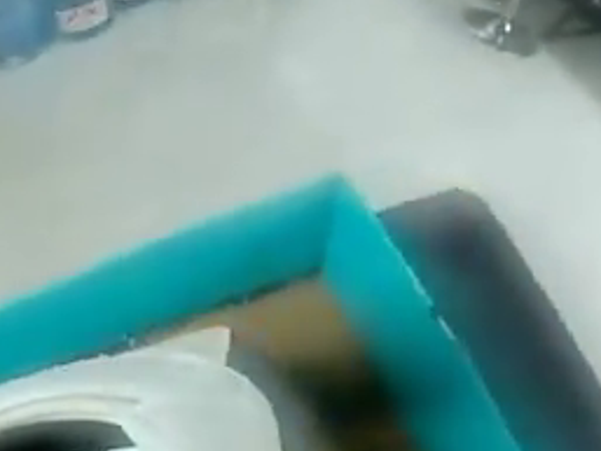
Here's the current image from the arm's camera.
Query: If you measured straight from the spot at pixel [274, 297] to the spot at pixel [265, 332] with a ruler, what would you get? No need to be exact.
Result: It's about 4 cm.
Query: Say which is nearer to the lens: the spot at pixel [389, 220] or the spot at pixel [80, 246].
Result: Closer: the spot at pixel [389, 220]
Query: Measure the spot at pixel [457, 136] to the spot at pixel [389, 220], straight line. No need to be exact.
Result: About 128 cm.
